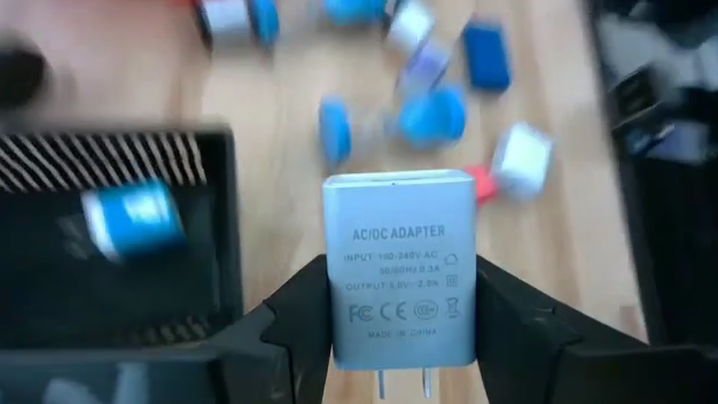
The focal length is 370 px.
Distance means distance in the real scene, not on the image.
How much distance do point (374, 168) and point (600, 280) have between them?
0.211m

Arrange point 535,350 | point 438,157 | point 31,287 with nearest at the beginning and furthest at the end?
point 535,350, point 31,287, point 438,157

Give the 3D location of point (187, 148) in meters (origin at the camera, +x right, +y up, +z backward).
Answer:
(-0.095, 0.030, -0.208)

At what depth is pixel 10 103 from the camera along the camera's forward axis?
8.59 inches

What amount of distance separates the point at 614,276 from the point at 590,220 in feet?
0.162

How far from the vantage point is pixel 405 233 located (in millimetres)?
85

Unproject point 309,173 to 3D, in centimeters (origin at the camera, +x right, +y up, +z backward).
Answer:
(-3.5, 2.0, -26.5)

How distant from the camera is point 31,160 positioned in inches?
7.68

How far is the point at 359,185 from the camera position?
85 mm

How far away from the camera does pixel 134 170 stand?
217mm

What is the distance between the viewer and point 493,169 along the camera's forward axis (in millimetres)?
292

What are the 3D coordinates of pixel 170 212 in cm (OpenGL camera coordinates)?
(-10.2, -0.6, -20.2)

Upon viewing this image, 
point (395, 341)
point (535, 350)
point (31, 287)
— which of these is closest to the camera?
point (535, 350)

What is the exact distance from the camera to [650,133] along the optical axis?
1.105 feet

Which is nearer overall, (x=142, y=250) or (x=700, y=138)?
(x=142, y=250)

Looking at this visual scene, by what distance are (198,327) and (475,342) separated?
0.161 m

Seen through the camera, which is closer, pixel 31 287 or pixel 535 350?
pixel 535 350

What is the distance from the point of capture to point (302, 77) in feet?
0.944

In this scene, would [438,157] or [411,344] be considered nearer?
[411,344]

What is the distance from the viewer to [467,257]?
3.35 inches

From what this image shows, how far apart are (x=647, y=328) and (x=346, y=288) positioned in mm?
333

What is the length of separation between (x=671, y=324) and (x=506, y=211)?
0.563ft

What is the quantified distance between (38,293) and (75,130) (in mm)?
94
